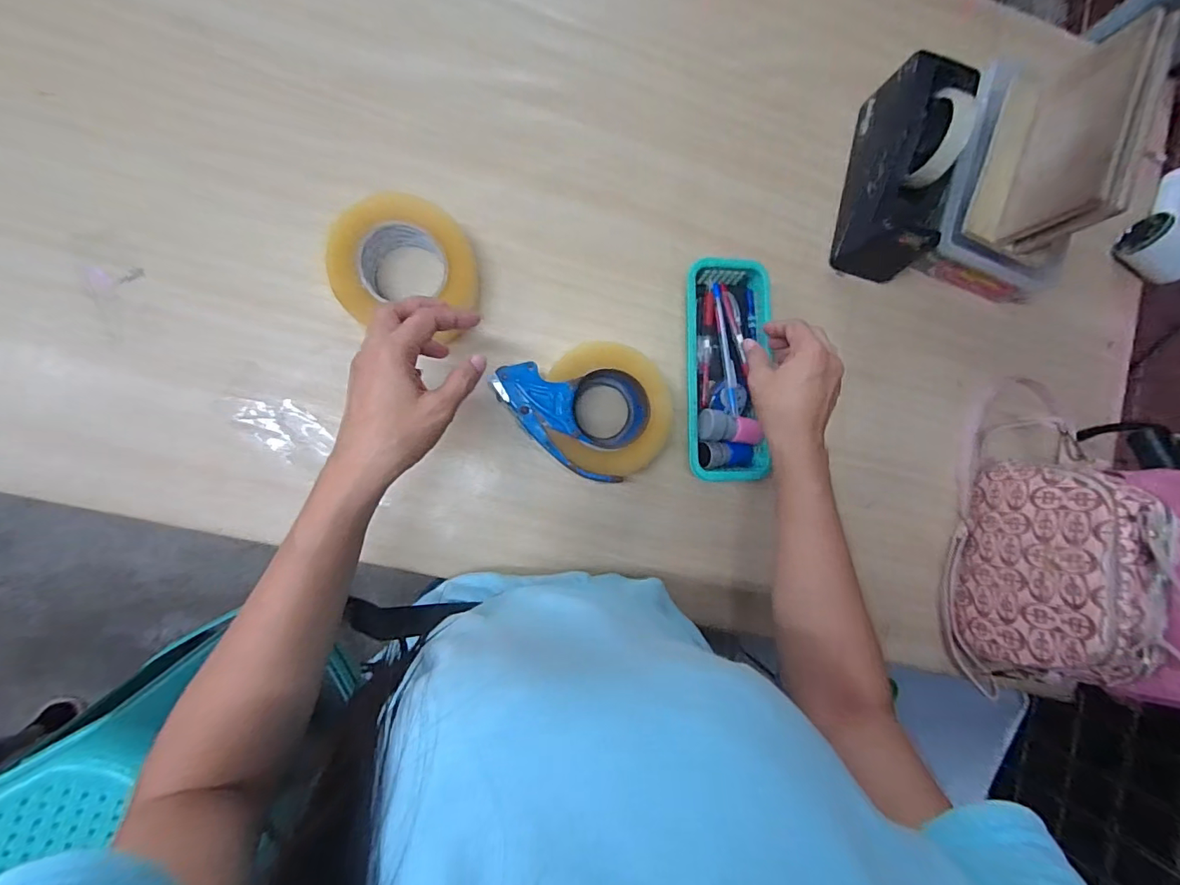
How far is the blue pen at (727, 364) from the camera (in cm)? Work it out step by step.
Edge pixels: (721, 284), (730, 414)
Real span across the view ~ 13.4 cm
Apparent span = sqrt((730 - 721)**2 + (414 - 284)**2) = 130 px
Focal length ~ 500 px
Distance = focal length * real span / apparent span = 500 * 13.4 / 130 = 51.5 cm
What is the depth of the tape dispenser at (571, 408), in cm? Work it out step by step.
Edge pixels: (495, 395), (670, 395)
Real span across the view ~ 17.5 cm
Apparent span = 670 - 495 = 175 px
Distance = focal length * real span / apparent span = 500 * 17.5 / 175 = 50.0 cm
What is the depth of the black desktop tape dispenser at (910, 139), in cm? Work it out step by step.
Edge pixels: (931, 52), (873, 283)
Real span across the view ~ 25.7 cm
Apparent span = sqrt((931 - 873)**2 + (283 - 52)**2) = 238 px
Distance = focal length * real span / apparent span = 500 * 25.7 / 238 = 54.0 cm
